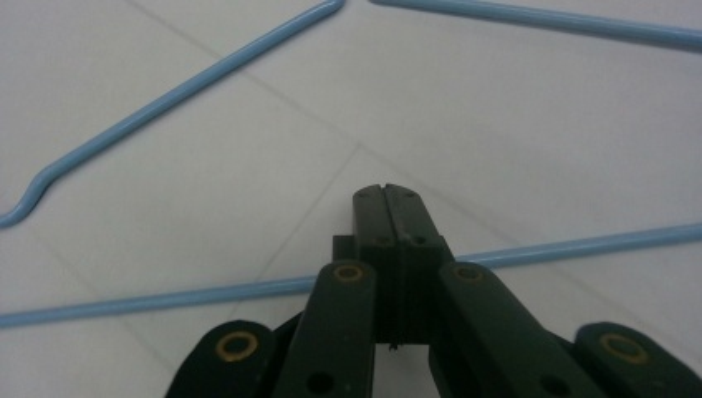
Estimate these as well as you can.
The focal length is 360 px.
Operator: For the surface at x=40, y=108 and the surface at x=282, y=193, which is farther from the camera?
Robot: The surface at x=40, y=108.
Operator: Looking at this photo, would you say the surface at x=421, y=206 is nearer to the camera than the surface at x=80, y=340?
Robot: Yep.
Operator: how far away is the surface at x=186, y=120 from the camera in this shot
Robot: 0.133 meters.
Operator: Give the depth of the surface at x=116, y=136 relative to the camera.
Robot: 0.135 meters.
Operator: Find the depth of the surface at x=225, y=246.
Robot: 0.119 meters.
